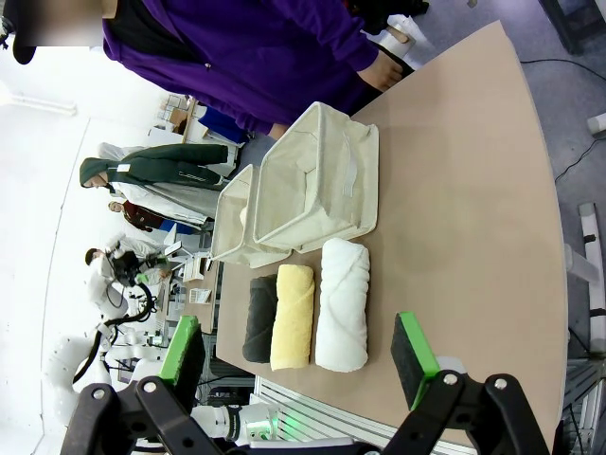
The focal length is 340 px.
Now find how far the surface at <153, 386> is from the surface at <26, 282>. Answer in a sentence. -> The direct distance between the surface at <26, 282> and the surface at <153, 386> works out to 552.2 cm.
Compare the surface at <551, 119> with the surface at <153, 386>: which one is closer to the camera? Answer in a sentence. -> Of the surface at <551, 119> and the surface at <153, 386>, nearest the camera position is the surface at <153, 386>.
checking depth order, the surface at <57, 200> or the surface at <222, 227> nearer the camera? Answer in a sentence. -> Between the surface at <57, 200> and the surface at <222, 227>, the one that comes first in depth is the surface at <222, 227>.
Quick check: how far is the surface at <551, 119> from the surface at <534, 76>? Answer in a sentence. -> Taking depth into account, the surface at <551, 119> and the surface at <534, 76> are 23.4 cm apart.
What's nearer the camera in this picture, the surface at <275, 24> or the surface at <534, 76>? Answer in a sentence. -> Between the surface at <275, 24> and the surface at <534, 76>, the one closer to the camera is the surface at <275, 24>.
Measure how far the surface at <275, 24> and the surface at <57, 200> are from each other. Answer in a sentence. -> Measured point to point, the surface at <275, 24> and the surface at <57, 200> are 561.1 cm apart.
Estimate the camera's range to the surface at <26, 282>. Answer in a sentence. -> The distance from the camera to the surface at <26, 282> comes out to 382.8 cm.
